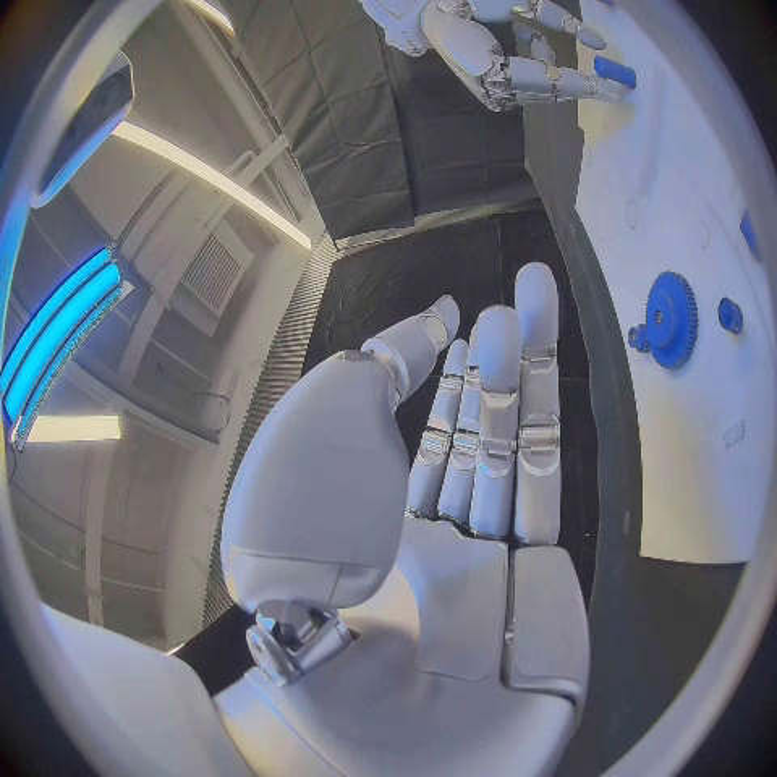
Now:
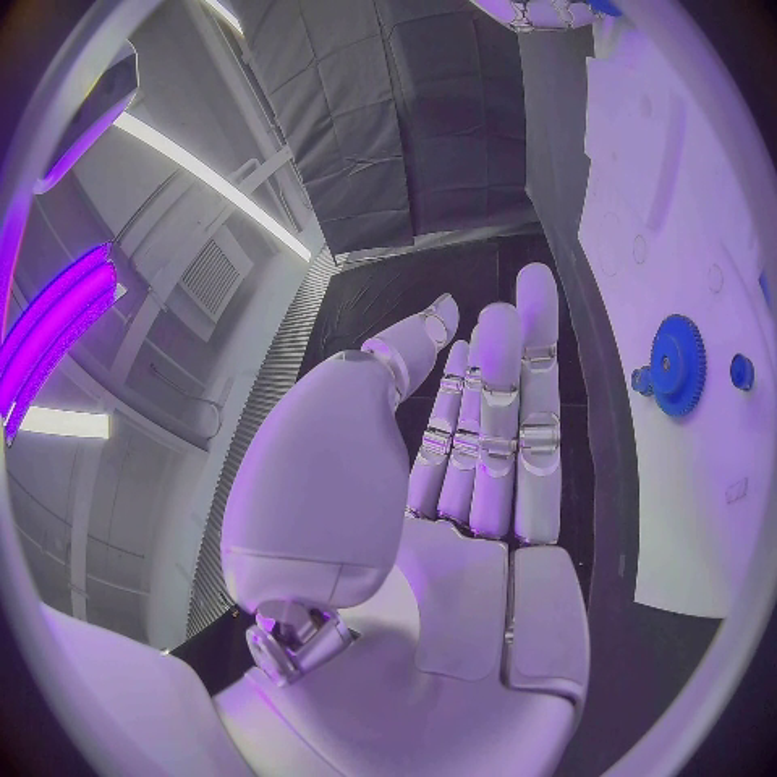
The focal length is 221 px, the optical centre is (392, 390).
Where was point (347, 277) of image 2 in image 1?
[349, 262]
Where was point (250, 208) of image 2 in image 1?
[248, 200]
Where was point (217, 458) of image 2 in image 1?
[227, 450]
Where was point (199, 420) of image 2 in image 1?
[208, 414]
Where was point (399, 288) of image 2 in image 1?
[401, 269]
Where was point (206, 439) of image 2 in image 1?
[216, 432]
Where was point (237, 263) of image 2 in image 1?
[237, 256]
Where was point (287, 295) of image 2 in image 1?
[289, 284]
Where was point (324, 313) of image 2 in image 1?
[327, 299]
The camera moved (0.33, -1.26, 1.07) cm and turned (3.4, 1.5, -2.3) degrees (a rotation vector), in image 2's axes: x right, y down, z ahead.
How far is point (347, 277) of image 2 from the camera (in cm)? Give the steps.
Match in image 1: (349, 262)
Lens distortion: too large to triangulate
Estimated depth: about 134.4 cm
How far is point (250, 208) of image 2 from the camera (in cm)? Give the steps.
Match in image 1: (248, 200)
Lens distortion: too large to triangulate
Estimated depth: about 108.1 cm
